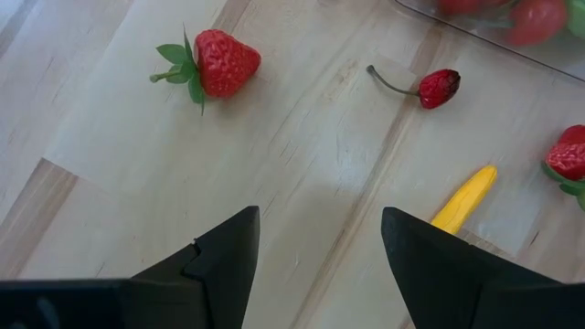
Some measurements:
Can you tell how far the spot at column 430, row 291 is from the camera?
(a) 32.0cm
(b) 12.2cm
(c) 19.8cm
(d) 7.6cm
d
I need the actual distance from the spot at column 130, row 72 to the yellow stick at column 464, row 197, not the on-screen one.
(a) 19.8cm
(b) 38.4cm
a
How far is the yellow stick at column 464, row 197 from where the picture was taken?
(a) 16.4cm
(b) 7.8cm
a
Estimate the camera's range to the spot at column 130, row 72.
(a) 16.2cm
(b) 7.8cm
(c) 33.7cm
a
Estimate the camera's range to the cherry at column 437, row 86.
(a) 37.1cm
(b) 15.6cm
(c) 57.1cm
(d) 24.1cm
b
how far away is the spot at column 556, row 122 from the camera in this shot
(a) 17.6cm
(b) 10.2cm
a
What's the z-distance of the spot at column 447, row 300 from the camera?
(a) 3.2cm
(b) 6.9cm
b
